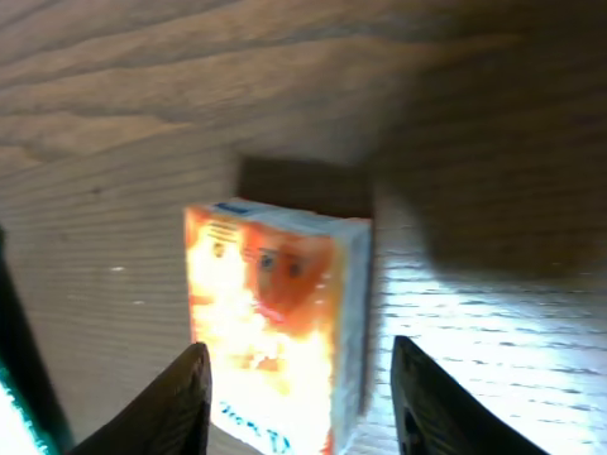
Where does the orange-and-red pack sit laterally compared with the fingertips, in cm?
Left by 0.4 cm.
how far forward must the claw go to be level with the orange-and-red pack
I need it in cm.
1.9 cm.
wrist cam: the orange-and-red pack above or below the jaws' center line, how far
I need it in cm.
Up by 2.0 cm.
